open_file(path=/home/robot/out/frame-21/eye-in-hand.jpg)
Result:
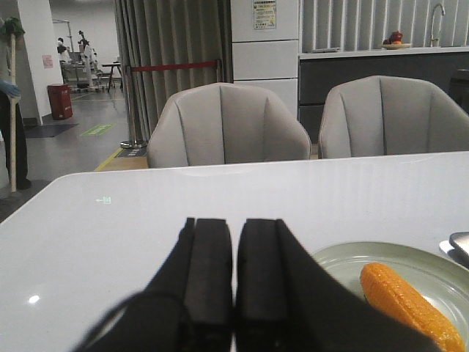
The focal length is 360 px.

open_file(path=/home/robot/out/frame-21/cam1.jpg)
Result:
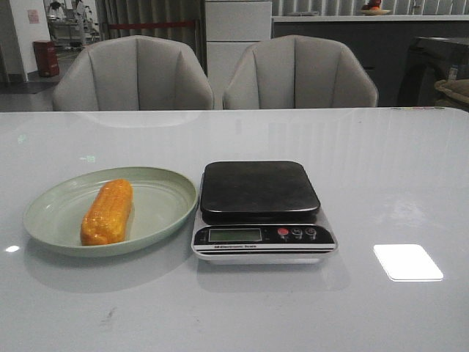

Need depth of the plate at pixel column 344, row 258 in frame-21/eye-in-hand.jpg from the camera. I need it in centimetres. 45.0 cm
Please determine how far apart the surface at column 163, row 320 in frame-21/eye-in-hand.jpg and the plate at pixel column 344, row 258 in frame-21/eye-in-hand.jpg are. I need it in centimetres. 42.1 cm
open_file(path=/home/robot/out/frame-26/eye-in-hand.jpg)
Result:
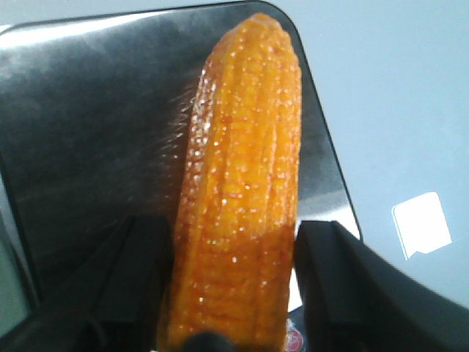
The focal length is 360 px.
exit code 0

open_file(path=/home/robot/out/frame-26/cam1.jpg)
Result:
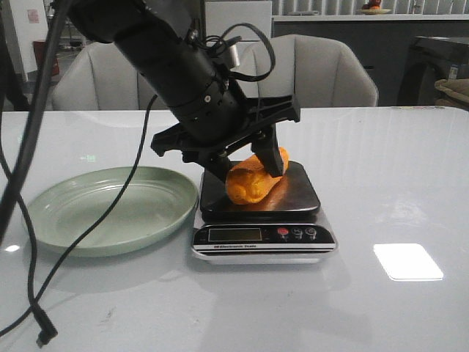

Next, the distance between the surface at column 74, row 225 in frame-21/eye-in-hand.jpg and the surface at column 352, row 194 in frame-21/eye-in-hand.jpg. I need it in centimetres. 50.1 cm
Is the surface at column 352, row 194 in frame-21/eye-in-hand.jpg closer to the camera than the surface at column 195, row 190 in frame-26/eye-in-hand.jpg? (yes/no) no
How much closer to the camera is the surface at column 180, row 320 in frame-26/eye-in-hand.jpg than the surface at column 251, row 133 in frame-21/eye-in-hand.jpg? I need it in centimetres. 105.8 cm
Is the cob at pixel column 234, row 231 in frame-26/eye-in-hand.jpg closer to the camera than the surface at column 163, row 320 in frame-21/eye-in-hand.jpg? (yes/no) no
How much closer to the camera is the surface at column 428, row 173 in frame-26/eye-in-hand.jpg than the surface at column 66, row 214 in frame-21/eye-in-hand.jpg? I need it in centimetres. 40.7 cm
